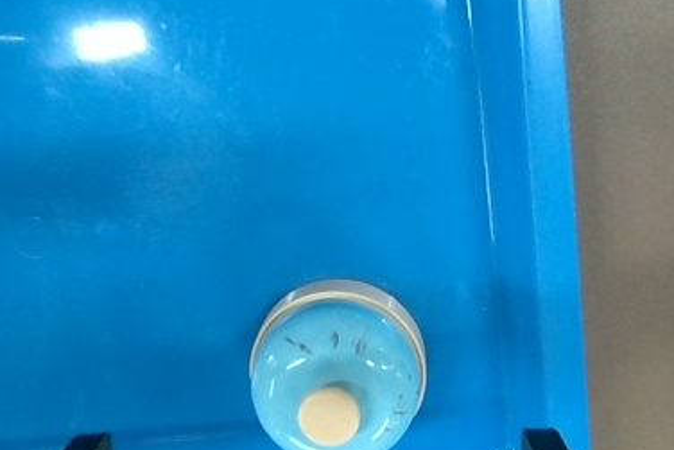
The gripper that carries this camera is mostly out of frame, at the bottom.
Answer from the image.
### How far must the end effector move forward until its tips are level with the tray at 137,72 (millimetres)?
97 millimetres

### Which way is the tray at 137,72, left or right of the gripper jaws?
Left

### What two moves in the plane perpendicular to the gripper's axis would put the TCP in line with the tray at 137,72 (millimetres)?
69 millimetres to the left, 92 millimetres up

